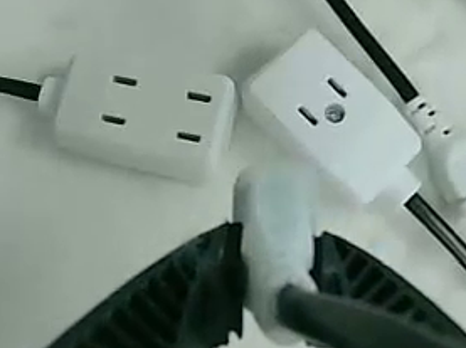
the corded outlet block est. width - 31 mm.
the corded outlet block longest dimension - 58 mm.
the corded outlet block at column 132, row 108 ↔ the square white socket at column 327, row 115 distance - 58 mm.
